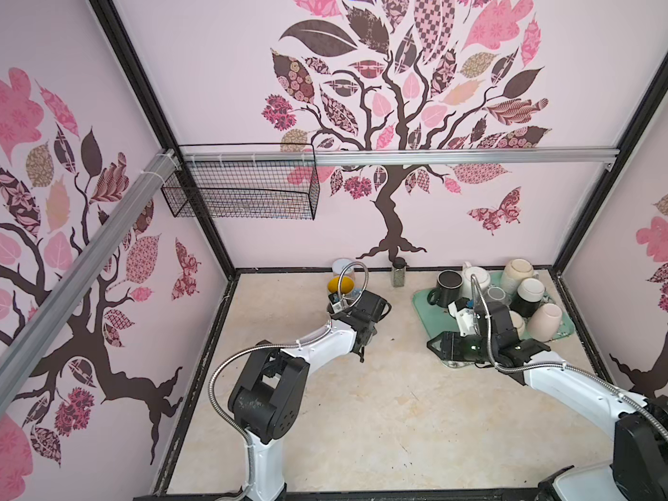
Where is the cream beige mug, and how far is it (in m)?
(518, 269), 1.106 m
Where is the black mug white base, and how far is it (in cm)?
(530, 292), 103.4 cm
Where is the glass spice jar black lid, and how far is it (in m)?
(399, 264), 1.129 m
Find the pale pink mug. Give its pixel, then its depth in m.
(547, 322), 0.988 m
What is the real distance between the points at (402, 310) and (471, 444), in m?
0.44
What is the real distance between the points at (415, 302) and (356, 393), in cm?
35.4
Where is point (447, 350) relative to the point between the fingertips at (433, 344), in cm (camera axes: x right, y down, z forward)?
1.8, 0.1, -8.7
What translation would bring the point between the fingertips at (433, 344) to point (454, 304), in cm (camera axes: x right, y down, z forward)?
4.1, -10.2, -5.2
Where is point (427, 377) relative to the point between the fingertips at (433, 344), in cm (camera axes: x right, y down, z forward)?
0.0, 10.5, 10.3
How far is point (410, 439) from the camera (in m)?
0.86
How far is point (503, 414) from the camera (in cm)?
90.7
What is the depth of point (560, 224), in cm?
117.1
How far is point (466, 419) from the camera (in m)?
0.90
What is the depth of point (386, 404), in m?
0.92
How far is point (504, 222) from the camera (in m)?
1.16
